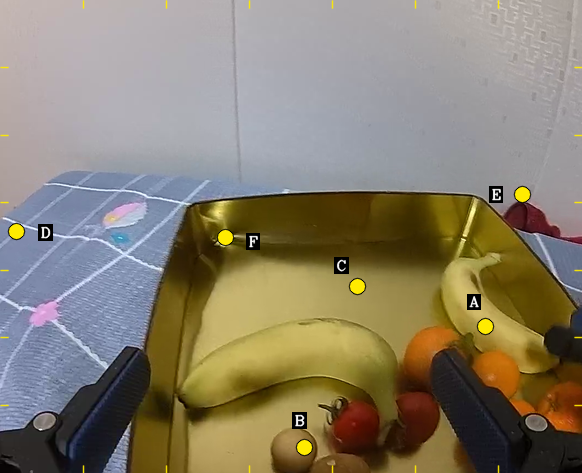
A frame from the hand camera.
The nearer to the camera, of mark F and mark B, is mark B.
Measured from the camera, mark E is thirty-five centimetres away.
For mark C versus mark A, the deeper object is mark C.
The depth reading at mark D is thirty-three centimetres.
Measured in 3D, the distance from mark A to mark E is twenty-five centimetres.
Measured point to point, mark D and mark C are forty-two centimetres apart.
